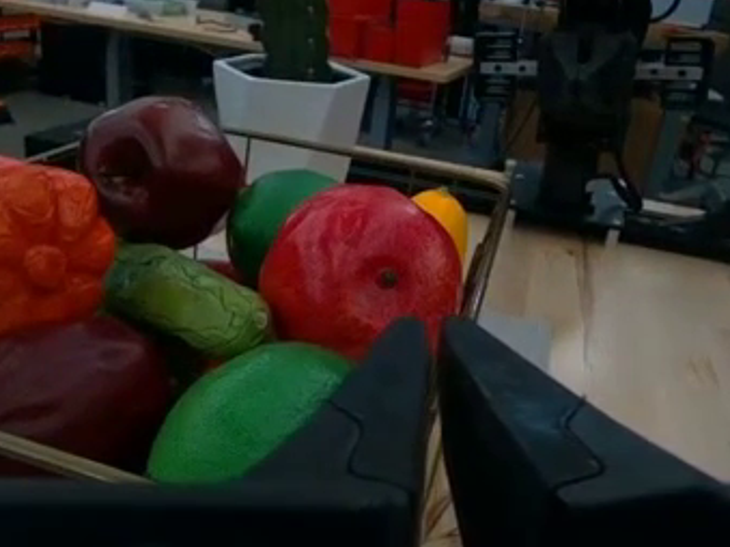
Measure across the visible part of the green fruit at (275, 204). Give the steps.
Physical size ≈ 5.7 cm
Edges: (230, 260), (302, 171)
Size in the image = sqrt((302 - 230)^2 + (260 - 171)^2) = 114 px
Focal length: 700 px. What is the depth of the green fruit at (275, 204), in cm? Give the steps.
Distance from the camera = focal length * physical size / size in the image = 700 * 5.7 / 114 = 35.0 cm
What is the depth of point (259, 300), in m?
0.254
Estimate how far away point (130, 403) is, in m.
0.232
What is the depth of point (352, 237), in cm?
24.6
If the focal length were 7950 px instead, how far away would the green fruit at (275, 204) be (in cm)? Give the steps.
Distance from the camera = focal length * physical size / size in the image = 7950 * 5.7 / 114 = 397.5 cm
